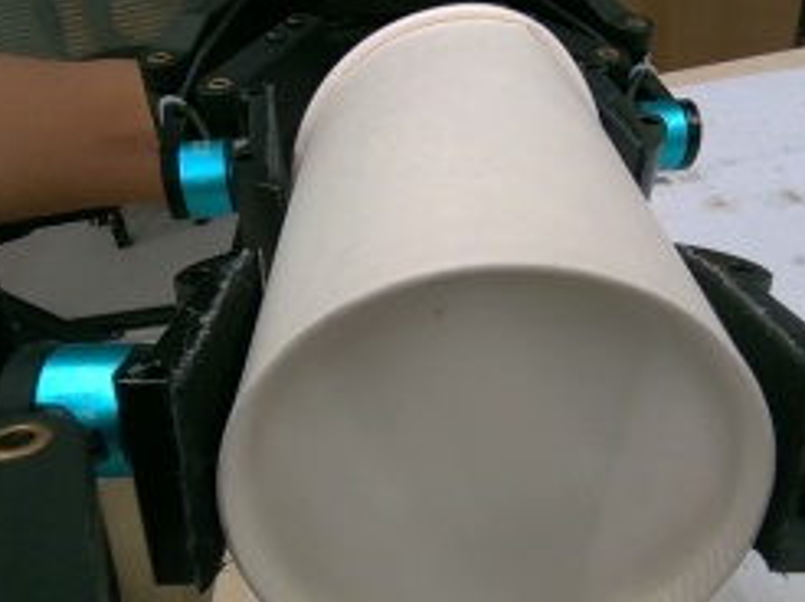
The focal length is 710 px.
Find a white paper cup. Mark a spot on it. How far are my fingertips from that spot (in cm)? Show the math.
Where the fingertips would meet: pixel (464, 394), depth: about 11.2 cm
White paper cup: pixel (499, 453), depth: about 7.5 cm
Ahead = object depth - fingertip depth = 7.5 - 11.2 = -3.7 cm
Right of the fingertips: about 0.1 cm
Down from the fingertips: about 0.4 cm
Total distance = sqrt(ahead^2 + right^2 + down^2) = sqrt((-3.7)^2 + 0.1^2 + 0.4^2) = 3.7 cm
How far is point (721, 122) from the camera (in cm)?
46.1
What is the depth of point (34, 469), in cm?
6.7
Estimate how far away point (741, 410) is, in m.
0.074
